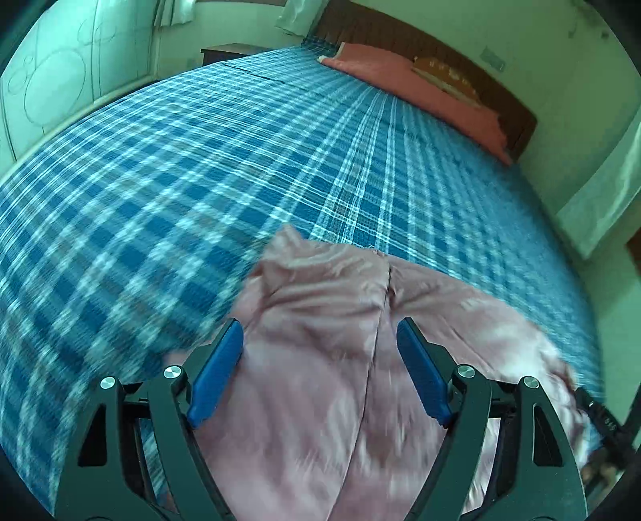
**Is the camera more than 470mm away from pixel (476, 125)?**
yes

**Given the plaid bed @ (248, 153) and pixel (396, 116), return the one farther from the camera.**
pixel (396, 116)

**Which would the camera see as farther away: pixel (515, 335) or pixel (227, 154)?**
pixel (227, 154)

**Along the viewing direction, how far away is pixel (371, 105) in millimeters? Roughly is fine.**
551mm

